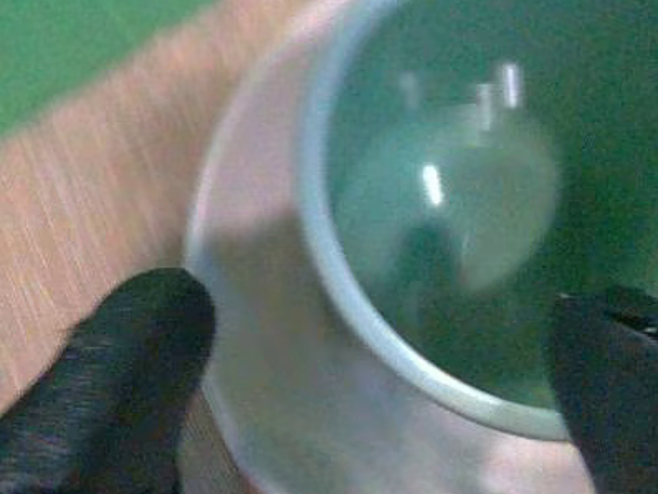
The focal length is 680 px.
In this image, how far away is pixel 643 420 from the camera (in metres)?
0.076

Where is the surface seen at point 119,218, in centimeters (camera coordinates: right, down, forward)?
(-7.8, -1.0, 24.9)

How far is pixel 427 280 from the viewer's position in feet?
0.591

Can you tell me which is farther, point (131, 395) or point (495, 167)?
point (495, 167)

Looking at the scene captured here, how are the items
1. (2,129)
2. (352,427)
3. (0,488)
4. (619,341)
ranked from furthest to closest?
(2,129), (352,427), (619,341), (0,488)

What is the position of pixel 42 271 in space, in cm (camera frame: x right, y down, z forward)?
(-10.8, 0.9, 25.0)

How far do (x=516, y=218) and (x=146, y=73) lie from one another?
164 mm

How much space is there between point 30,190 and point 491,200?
18.2 cm

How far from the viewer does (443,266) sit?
0.180 meters

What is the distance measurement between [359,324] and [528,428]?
0.103 feet

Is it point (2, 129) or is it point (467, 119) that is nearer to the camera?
point (467, 119)

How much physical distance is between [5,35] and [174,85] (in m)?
0.066

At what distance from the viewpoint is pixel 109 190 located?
10.03 inches

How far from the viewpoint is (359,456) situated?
0.494 ft

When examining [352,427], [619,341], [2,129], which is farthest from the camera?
[2,129]

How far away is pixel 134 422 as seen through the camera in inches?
2.75

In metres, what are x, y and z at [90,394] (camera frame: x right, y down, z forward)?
(-0.024, 0.015, 0.067)

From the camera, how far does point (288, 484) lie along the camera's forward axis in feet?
0.448

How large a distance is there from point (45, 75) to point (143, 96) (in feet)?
0.140

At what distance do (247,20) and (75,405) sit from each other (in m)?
0.222

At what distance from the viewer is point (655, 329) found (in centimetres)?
8.0

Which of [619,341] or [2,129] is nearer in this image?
[619,341]

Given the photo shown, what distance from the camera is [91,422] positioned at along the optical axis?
0.064 metres
